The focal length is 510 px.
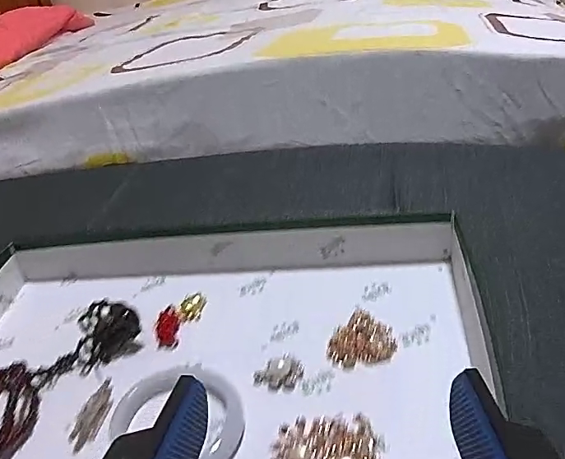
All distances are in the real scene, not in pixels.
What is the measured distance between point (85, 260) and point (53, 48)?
1163 millimetres

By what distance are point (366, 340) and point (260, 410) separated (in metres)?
0.068

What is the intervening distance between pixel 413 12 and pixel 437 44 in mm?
261

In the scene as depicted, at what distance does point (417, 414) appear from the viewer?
21.4 centimetres

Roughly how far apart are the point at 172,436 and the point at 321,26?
0.706 meters

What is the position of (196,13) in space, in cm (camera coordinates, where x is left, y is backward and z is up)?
(22.0, -115.4, 53.1)

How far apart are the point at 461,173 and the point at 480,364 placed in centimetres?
25.4

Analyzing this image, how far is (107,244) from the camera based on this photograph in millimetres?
338

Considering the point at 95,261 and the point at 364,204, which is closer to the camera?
the point at 95,261

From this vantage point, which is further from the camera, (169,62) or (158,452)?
(169,62)

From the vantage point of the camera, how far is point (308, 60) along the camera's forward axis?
1.729ft

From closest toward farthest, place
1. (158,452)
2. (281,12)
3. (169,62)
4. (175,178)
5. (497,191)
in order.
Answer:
(158,452), (497,191), (175,178), (169,62), (281,12)

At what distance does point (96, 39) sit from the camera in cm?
120.2

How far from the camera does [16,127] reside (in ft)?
2.172

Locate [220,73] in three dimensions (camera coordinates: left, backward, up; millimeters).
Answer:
(72, -558, 178)

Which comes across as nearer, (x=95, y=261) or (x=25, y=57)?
(x=95, y=261)

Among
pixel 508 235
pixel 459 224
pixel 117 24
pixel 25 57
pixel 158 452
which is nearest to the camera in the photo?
pixel 158 452

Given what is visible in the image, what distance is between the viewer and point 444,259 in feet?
0.994

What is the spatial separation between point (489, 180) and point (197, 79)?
34.5 centimetres

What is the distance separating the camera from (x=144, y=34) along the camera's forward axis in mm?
1039

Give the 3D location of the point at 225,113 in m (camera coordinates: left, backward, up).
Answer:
(0.066, -0.565, 0.133)

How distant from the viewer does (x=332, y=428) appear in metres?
0.208

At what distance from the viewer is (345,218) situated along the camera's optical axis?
0.304 m
